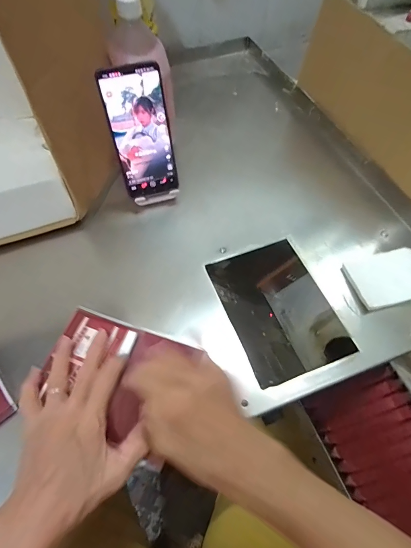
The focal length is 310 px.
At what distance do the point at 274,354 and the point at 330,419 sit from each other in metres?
0.106

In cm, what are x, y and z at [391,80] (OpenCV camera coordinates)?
(26.4, -27.4, 44.3)

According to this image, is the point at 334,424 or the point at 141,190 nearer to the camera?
the point at 334,424

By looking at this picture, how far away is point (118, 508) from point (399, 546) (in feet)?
1.172

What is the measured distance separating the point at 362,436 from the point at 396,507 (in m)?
0.072

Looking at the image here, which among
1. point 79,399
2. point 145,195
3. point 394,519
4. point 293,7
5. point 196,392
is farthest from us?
point 293,7

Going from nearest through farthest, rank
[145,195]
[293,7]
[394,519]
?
1. [394,519]
2. [145,195]
3. [293,7]

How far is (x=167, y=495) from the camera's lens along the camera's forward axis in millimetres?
829

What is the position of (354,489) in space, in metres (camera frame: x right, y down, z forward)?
(0.177, 0.256, 0.371)

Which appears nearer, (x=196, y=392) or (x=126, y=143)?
(x=196, y=392)

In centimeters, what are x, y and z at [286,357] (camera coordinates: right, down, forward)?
(12.8, 13.1, 49.0)

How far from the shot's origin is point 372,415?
37.9 cm

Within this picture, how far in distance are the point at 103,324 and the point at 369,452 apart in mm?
349

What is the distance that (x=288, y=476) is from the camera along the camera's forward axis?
0.236 meters

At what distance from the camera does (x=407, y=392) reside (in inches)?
14.30

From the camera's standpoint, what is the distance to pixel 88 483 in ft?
0.855

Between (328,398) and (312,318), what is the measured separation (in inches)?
5.70

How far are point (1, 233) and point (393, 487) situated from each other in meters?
0.563

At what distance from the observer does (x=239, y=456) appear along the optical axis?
0.243 meters

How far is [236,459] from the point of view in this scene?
242 millimetres

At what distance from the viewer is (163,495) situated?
2.744ft

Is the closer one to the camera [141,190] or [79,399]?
[79,399]

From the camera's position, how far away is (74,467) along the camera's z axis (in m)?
0.263
